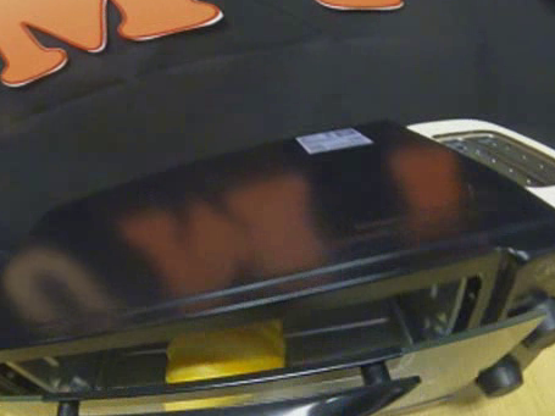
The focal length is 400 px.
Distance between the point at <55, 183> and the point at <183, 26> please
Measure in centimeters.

45.3 centimeters

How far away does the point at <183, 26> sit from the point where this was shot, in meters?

0.621 meters

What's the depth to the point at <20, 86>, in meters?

0.614 meters

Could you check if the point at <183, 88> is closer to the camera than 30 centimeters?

no

